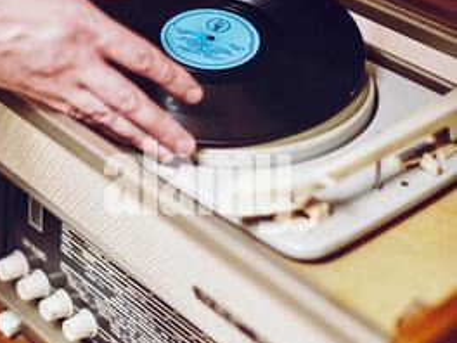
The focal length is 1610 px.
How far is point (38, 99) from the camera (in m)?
1.363
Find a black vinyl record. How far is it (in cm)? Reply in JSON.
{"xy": [243, 44], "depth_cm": 141.5}
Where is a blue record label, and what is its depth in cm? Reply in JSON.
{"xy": [210, 38], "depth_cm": 142.8}
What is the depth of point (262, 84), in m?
1.359
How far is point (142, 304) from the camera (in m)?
1.391
